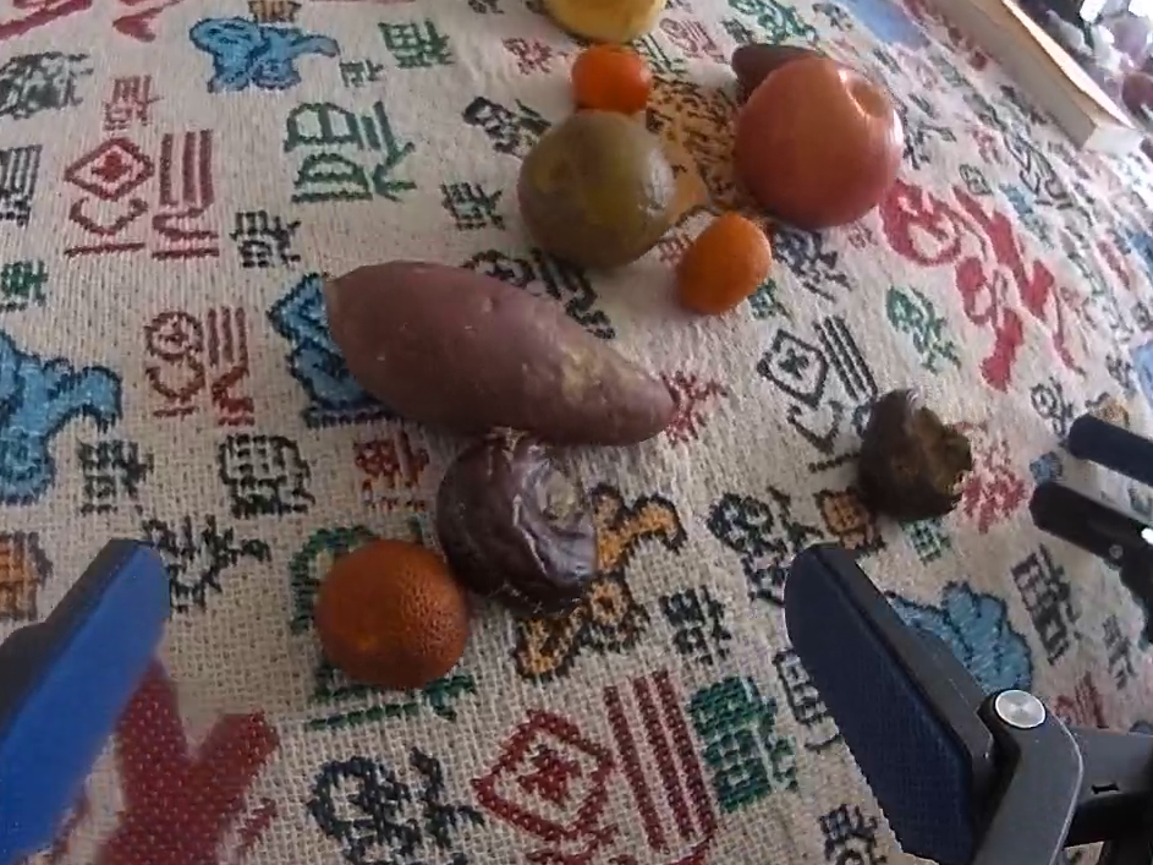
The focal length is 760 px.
- How wide is the dark brown wrinkled round fruit at (514, 518), so I know how far to open the claw (mm)?
- around 39 millimeters
- What is the distance between the camera and the dark brown wrinkled round fruit at (514, 518) (mm)?
- around 152 millimeters
- what is distance of the sweet potato at (453, 346) to the camera
Report lengths in mm.
- around 171 millimeters
